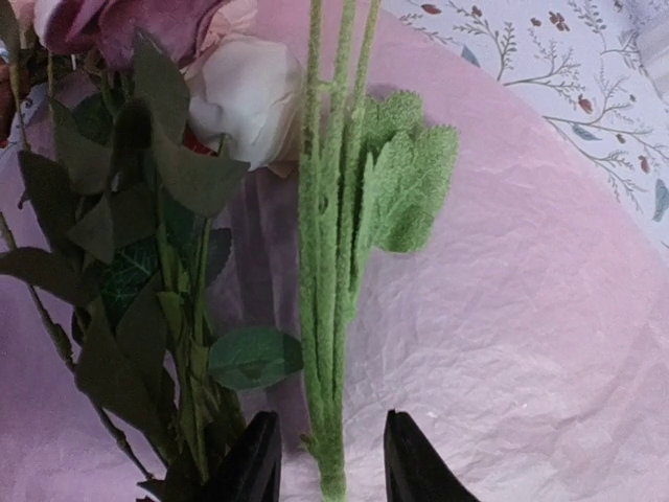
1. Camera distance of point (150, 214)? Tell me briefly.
Approximately 7.3 centimeters.
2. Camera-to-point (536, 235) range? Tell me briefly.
Around 13.2 centimeters.
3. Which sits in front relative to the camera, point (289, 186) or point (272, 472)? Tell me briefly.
Point (272, 472), I think.
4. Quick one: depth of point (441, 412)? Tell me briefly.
It's roughly 11.8 centimeters from the lens.
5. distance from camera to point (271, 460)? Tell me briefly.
8.2 centimeters, roughly.
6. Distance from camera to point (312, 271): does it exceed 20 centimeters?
nope
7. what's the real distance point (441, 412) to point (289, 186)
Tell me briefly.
roughly 9.9 centimeters
